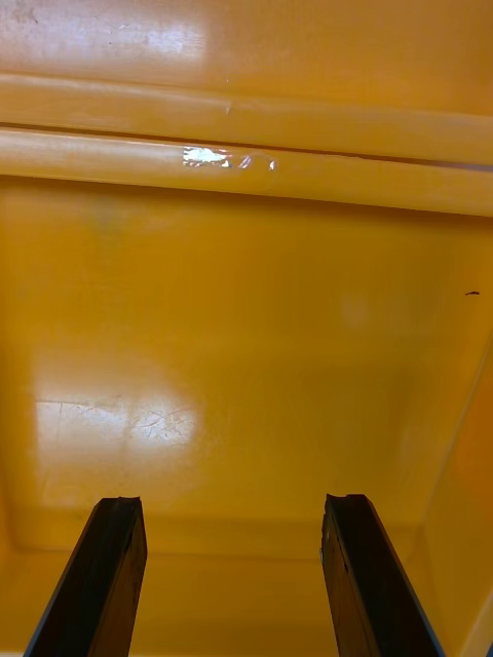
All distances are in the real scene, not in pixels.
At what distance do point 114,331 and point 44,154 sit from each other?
0.113m

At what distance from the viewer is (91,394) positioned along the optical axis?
244mm

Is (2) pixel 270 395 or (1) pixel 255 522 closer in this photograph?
(2) pixel 270 395

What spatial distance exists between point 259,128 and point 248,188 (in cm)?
1.9

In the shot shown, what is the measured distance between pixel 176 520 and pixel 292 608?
106mm

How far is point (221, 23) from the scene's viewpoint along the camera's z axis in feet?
0.570

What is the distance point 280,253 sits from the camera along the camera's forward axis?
8.40 inches

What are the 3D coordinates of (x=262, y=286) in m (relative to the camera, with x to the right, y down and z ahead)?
(0.014, -0.017, 0.220)

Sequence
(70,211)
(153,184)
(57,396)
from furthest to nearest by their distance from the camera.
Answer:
(57,396)
(70,211)
(153,184)

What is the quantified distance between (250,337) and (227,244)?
55 mm

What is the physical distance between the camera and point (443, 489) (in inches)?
10.88

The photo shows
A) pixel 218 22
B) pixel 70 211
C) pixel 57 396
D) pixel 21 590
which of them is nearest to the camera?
pixel 218 22

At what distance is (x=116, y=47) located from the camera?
0.176 m

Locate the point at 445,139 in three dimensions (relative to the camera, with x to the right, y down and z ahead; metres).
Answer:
(0.069, -0.060, 0.133)

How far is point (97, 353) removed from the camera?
0.767ft

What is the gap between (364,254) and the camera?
0.215 meters

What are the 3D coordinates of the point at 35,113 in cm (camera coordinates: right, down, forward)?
(-6.5, -6.6, 12.9)

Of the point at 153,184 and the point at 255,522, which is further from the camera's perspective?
the point at 255,522

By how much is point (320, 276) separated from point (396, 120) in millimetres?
98

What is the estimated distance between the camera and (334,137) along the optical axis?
133 millimetres

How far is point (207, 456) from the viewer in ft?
0.866

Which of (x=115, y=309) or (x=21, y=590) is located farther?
(x=21, y=590)

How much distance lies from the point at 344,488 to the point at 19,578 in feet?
0.789
